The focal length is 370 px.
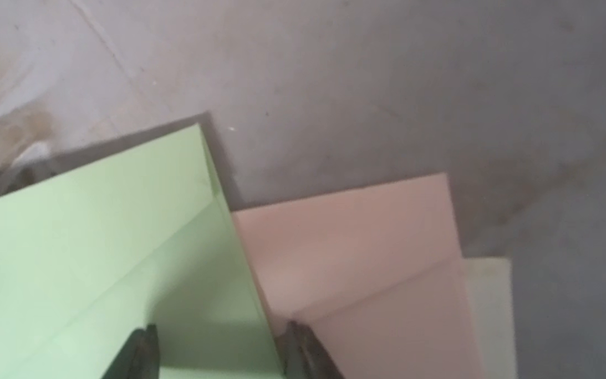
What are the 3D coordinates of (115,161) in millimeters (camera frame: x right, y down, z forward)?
(-47, -6, 85)

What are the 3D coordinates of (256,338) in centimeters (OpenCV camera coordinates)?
(-1.3, 3.4, 9.9)

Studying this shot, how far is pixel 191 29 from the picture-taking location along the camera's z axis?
77mm

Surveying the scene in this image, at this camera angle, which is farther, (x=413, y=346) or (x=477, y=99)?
(x=413, y=346)

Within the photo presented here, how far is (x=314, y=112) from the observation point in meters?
0.08

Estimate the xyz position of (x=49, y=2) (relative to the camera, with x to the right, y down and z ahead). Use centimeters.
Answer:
(-6.1, -4.2, 7.5)

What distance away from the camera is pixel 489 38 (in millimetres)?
75

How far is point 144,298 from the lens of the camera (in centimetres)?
9.4

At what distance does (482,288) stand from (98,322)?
9.3cm

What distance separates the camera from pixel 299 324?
100 mm

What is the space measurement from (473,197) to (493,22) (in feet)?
0.10

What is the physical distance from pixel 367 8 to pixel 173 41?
0.04 m

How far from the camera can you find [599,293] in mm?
93

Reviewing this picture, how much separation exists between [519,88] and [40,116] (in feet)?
0.36

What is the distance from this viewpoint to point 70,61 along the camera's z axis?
81 mm

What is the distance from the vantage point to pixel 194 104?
0.272 ft

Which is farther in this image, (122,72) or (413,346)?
(413,346)

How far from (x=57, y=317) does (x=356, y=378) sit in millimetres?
80

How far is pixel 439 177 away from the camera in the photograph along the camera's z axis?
86mm

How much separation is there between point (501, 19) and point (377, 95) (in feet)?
0.08

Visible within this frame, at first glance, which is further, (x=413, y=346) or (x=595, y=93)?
(x=413, y=346)
